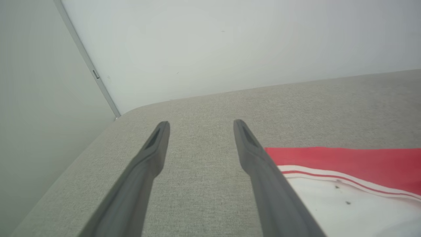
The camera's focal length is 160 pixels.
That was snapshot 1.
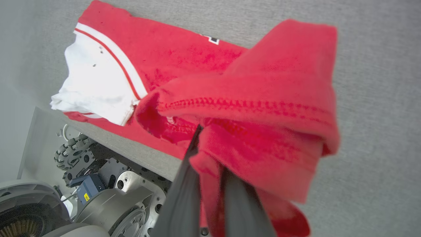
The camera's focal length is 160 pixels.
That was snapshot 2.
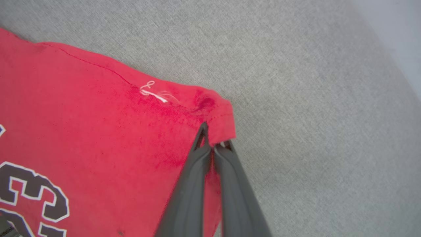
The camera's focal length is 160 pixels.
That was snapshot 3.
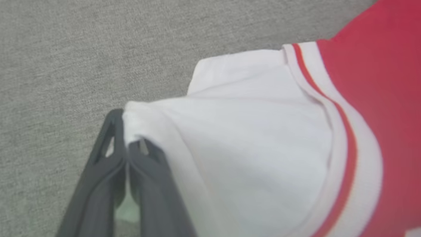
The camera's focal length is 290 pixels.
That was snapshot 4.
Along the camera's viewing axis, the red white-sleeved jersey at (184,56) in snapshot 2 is 18.9 cm out.
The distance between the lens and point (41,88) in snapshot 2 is 30.2 cm.
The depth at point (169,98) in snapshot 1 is 73.3 cm.
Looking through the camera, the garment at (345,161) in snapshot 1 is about 20.7 cm away.
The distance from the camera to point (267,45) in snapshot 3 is 18.6 cm.
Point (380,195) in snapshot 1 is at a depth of 17.4 cm.
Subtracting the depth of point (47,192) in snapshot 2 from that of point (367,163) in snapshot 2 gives -19.0 cm.
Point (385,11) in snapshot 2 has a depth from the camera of 13.9 cm.
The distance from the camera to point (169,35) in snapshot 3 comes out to 17.0 cm.
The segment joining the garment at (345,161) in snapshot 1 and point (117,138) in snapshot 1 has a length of 44.4 cm.
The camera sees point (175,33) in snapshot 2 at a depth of 19.6 cm.
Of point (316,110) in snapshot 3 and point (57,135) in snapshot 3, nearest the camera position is point (57,135) in snapshot 3.
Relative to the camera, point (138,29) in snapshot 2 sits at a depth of 20.9 cm.
